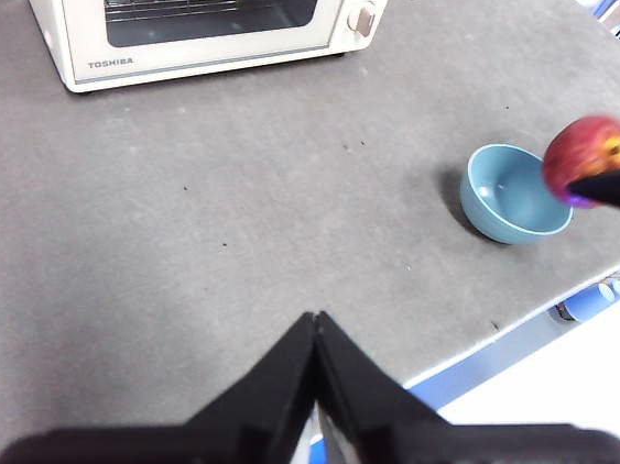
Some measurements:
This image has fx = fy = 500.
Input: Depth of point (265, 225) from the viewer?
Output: About 48.8 cm from the camera.
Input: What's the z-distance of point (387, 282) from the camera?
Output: Point (387, 282) sits about 49.1 cm away.
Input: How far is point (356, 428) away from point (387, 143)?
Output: Best guess: 54.2 cm.
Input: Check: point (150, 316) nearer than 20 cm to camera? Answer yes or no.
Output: no
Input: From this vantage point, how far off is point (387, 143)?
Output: Roughly 59.3 cm.
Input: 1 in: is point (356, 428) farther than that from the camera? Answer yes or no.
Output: yes
